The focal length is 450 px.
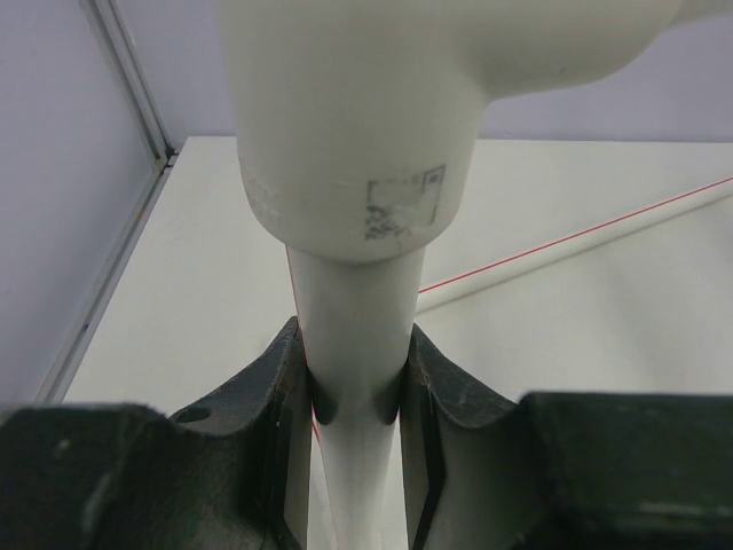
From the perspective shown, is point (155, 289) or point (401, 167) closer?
point (401, 167)

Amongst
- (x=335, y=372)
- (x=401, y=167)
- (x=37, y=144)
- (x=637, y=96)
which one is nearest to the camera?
(x=401, y=167)

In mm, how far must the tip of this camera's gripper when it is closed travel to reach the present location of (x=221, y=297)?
373

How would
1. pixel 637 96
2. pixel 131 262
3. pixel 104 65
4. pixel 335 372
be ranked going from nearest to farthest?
pixel 335 372 → pixel 131 262 → pixel 104 65 → pixel 637 96

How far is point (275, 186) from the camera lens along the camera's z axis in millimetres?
70

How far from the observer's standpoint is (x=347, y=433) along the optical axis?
12.9 centimetres

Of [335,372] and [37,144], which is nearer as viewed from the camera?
[335,372]

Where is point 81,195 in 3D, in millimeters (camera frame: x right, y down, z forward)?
(-340, -98, 529)

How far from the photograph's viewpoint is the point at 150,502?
3.6 centimetres

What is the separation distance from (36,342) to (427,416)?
21.04 inches

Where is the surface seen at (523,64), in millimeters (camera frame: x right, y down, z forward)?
(20, -28, 58)

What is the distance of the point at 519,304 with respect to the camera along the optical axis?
478 mm

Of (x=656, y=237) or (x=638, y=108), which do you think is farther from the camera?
(x=638, y=108)

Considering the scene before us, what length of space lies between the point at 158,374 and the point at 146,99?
16.12 inches

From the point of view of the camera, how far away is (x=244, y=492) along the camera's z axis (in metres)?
0.057

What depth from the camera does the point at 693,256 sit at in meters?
0.519

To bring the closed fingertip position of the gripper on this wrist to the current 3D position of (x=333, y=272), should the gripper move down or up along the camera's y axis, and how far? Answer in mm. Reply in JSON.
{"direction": "up", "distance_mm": 19}

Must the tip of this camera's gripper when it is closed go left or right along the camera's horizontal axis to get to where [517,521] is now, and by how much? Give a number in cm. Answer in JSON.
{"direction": "right", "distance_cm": 1.7}

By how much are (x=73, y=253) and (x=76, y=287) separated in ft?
0.129

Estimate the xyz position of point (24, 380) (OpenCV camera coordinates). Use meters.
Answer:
(-0.349, 0.105, 0.453)

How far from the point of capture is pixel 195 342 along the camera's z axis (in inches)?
17.83

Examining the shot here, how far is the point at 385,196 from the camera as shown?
0.220 feet

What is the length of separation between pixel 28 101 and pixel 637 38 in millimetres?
560

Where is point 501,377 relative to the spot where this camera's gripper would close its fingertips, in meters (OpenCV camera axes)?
(0.130, 0.076, 0.276)

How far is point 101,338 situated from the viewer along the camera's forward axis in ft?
1.497

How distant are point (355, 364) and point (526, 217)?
50.7 centimetres
